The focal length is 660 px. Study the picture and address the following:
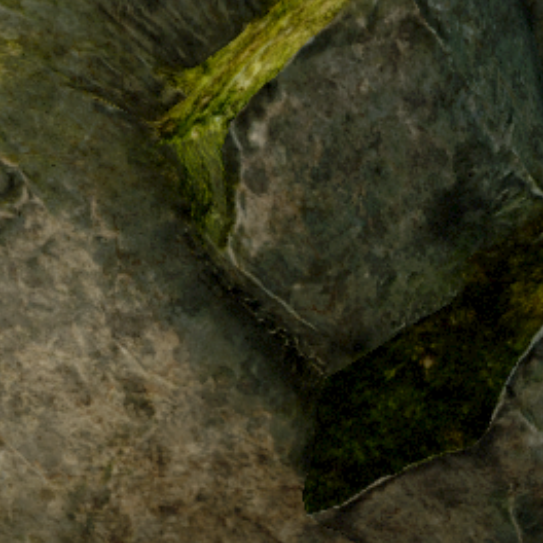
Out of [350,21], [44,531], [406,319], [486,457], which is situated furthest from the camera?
[44,531]

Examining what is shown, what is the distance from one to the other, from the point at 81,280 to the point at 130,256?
0.24 meters

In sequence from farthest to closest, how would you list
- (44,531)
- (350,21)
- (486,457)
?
(44,531), (350,21), (486,457)

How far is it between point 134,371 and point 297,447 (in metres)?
0.87

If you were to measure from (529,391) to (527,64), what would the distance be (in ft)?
5.56

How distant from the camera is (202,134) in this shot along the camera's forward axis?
316 centimetres

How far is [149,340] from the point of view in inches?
127

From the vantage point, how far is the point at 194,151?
3228 mm

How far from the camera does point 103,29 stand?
378 cm

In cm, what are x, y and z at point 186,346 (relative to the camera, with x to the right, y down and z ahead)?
(-39, 38, 324)

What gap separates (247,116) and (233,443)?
5.00ft

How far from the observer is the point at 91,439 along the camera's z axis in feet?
11.1

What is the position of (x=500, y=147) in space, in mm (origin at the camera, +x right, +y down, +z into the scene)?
(1023, -533, 2966)

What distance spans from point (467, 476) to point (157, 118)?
7.66 feet

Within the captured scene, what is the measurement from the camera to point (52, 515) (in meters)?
3.51

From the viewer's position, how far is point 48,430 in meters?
3.39

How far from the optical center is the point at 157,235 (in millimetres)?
3294

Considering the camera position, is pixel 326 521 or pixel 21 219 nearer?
pixel 326 521

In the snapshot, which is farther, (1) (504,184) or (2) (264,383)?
(2) (264,383)

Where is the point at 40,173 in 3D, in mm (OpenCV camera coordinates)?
(-954, -367, 3199)

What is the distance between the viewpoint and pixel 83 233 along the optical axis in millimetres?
3186

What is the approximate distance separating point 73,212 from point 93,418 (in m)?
0.97
